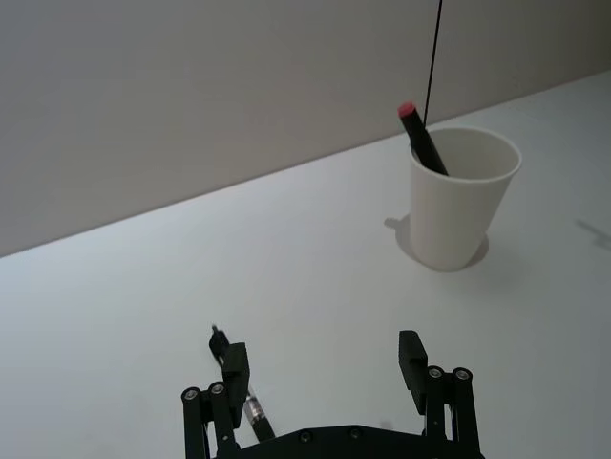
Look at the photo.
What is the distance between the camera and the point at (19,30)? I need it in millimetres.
Close to 341 millimetres.
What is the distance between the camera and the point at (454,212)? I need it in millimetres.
Close to 341 millimetres.
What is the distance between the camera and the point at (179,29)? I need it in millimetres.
Close to 396 millimetres.
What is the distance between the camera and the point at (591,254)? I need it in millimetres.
Close to 434 millimetres.
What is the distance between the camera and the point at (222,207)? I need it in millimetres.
Close to 492 millimetres.
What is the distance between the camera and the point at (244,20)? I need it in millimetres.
Close to 419 millimetres.
